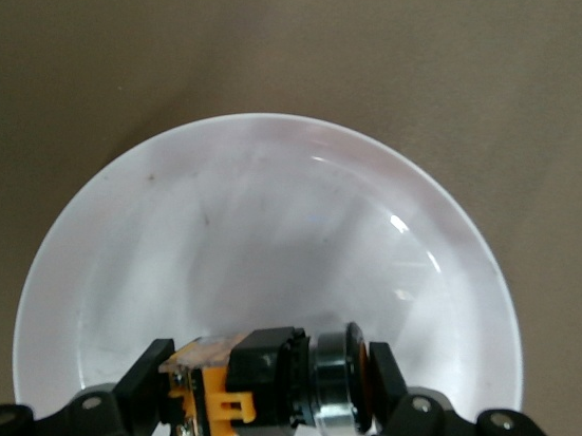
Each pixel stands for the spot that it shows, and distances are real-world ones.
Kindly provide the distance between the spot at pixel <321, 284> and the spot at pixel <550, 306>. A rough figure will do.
4 in
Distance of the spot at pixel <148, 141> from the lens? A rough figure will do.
6 in
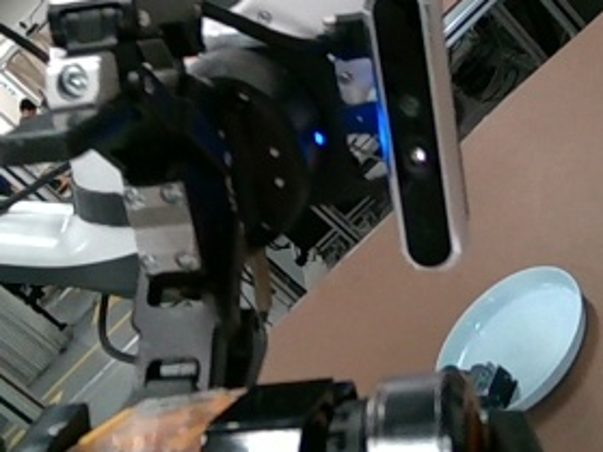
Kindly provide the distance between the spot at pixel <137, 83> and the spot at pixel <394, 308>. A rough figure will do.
35 in
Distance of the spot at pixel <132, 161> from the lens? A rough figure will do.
12 in
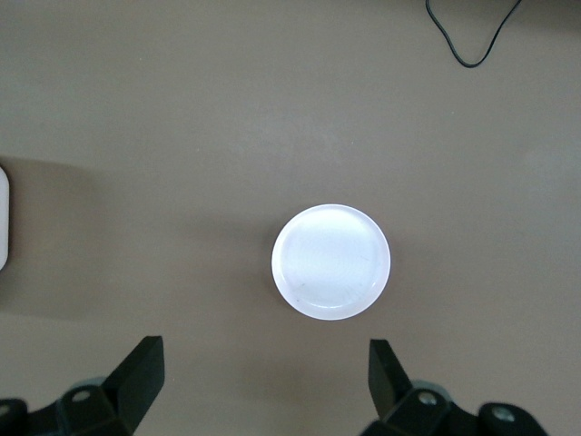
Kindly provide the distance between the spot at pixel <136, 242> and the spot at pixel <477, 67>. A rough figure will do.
24 in
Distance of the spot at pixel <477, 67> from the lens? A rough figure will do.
21 in
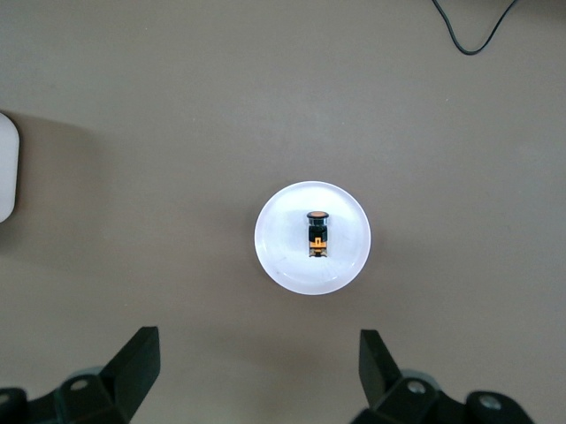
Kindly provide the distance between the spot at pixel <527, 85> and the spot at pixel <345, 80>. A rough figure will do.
11 in
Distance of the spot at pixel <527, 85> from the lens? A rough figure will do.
20 in
